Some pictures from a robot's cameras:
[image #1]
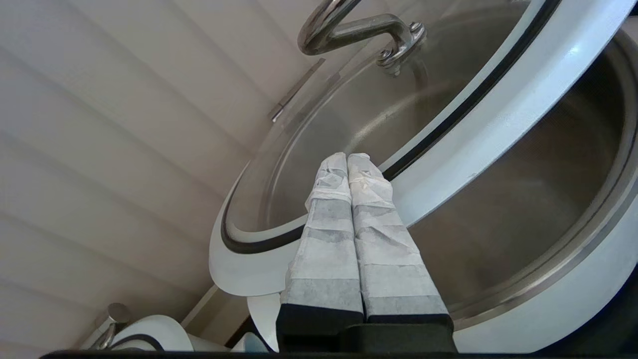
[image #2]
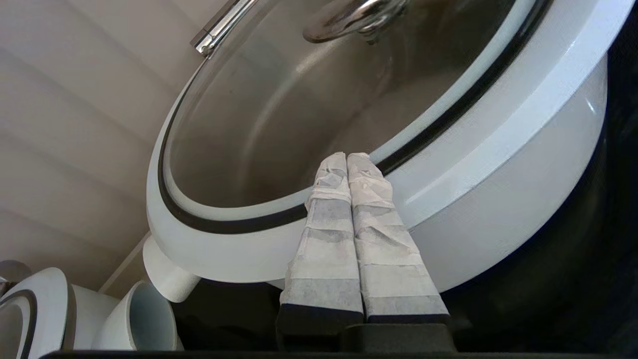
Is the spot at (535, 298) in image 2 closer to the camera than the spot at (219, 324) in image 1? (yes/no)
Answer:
Yes
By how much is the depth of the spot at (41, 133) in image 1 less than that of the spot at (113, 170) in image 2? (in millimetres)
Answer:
62 millimeters
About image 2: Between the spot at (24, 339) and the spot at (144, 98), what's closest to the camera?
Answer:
The spot at (24, 339)
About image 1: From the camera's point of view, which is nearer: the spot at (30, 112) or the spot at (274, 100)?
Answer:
The spot at (30, 112)
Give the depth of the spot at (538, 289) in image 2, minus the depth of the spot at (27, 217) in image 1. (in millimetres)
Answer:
-188 millimeters
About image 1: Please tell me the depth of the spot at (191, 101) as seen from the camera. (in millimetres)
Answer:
Approx. 403 millimeters
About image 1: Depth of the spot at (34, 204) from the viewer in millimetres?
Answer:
Approx. 367 millimeters
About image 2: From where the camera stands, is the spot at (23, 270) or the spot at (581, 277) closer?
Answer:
The spot at (581, 277)
